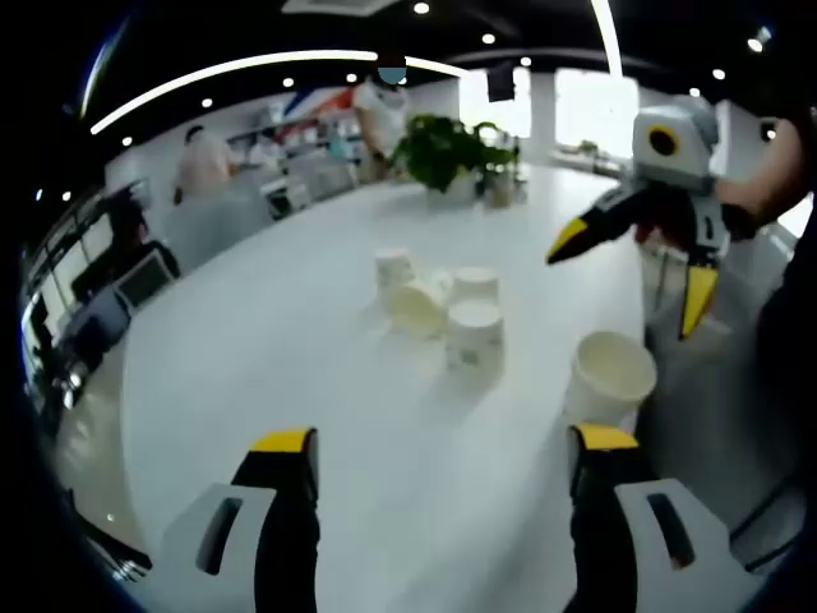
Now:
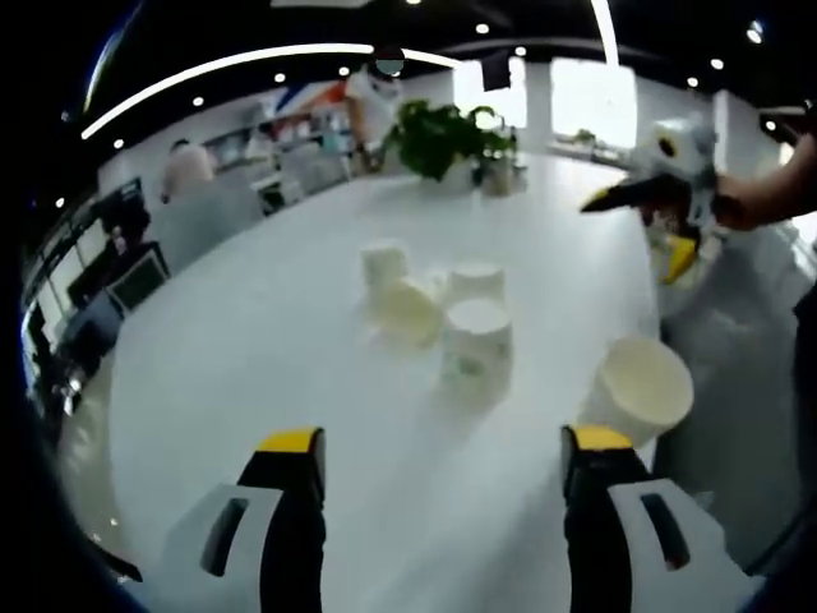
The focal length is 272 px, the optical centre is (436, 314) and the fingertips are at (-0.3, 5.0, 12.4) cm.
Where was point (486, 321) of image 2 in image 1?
[483, 317]
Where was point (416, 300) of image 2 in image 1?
[422, 302]
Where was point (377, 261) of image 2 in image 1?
[388, 265]
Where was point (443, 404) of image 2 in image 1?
[445, 392]
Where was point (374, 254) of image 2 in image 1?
[385, 261]
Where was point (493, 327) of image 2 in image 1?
[487, 322]
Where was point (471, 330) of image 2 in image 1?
[471, 325]
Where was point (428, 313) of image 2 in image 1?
[433, 314]
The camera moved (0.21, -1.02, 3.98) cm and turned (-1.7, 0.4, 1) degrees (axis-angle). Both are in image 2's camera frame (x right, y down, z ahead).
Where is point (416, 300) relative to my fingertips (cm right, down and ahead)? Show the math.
Match in image 1: (422, 302)
Lens distortion: small
Without the rotation = (422, 302) rotated by (1.7, -0.4, -1) degrees = (420, 294)
Parallax in y = 294 − 300 = -6 px, too small to triangulate
Estimated depth ≈ 27.8 cm
Right of the camera = (x − centre x) × depth ÷ focal length = (416 − 436) × 27.8 ÷ 272 = -2.0 cm
Down from the camera = (y − centre y) × depth ÷ focal length = (300 − 314) × 27.8 ÷ 272 = -1.4 cm
From the fingertips = (right, down, depth) − fingertips = (-2.0, -1.4, 27.8) − (-0.3, 5.0, 12.4) = (-1.7, -6.4, 15.4) cm
Is that point where the fingertips would close? no
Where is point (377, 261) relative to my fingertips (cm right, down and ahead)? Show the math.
Match in image 1: (388, 265)
Lens distortion: small
Without the rotation = (388, 265) rotated by (1.7, -0.4, -1) degrees = (385, 257)
Parallax in x = 385 − 377 = 8 px, too small to triangulate
Estimated depth ≈ 31.7 cm
Right of the camera ≈ -7.1 cm
Down from the camera ≈ -6.3 cm
From the fingertips = (right, down, depth) − fingertips = (-7.1, -6.3, 31.7) − (-0.3, 5.0, 12.4) = (-6.8, -11.3, 19.3) cm
Is that point where the fingertips would close? no
